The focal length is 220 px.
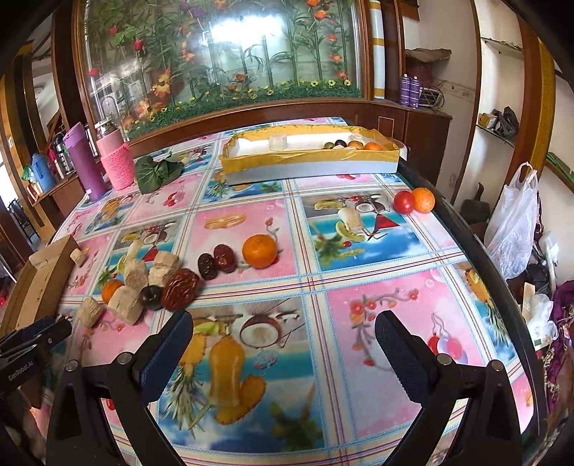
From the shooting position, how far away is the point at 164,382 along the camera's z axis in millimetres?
66

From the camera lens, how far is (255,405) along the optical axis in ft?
0.41

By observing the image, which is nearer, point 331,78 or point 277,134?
point 277,134

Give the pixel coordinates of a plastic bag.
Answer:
(513, 229)

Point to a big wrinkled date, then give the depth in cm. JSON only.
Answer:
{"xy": [180, 289], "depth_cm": 18.1}

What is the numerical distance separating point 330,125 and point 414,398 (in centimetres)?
50.9

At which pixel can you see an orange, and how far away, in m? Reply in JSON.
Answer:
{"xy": [423, 199], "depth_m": 0.236}

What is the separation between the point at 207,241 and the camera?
25.0cm

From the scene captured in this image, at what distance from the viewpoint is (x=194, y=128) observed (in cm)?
107.9

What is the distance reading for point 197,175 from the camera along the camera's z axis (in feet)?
1.29

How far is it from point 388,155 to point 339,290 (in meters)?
0.25

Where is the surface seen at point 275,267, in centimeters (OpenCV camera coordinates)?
(-0.8, 2.0, 21.3)

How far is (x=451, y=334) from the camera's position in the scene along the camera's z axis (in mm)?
136

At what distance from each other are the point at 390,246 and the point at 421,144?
4.545ft

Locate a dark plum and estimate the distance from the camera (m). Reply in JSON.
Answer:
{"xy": [151, 296], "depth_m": 0.175}

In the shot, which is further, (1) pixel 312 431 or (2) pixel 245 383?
(2) pixel 245 383

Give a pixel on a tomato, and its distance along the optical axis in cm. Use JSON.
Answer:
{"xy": [404, 201], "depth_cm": 23.9}

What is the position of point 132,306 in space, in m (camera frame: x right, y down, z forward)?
(-0.142, 0.055, 0.166)

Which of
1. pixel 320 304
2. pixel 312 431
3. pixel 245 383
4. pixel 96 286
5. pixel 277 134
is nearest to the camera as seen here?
pixel 312 431

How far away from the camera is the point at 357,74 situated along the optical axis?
1.00m

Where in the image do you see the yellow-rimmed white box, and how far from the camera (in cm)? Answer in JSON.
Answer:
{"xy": [309, 163], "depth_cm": 31.2}

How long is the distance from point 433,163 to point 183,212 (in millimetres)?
1627

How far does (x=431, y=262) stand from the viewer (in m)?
0.19
